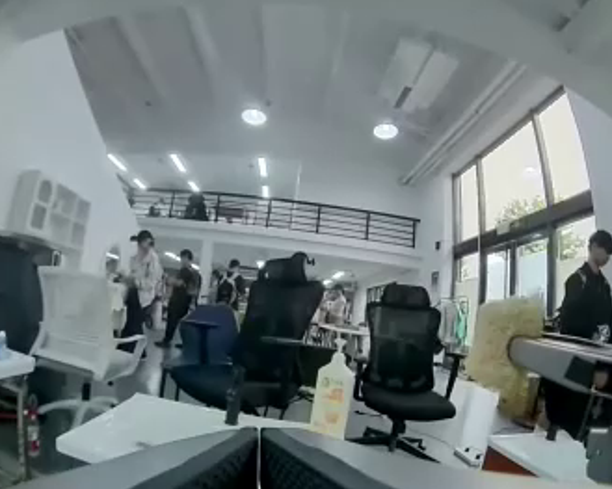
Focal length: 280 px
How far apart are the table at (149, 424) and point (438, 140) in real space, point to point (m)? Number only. 6.46
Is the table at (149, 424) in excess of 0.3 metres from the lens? Yep
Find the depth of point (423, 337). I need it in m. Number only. 1.81
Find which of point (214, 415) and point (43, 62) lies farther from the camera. point (43, 62)
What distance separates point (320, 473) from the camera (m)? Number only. 0.07
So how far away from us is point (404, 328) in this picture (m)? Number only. 1.86
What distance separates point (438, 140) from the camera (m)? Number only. 5.60
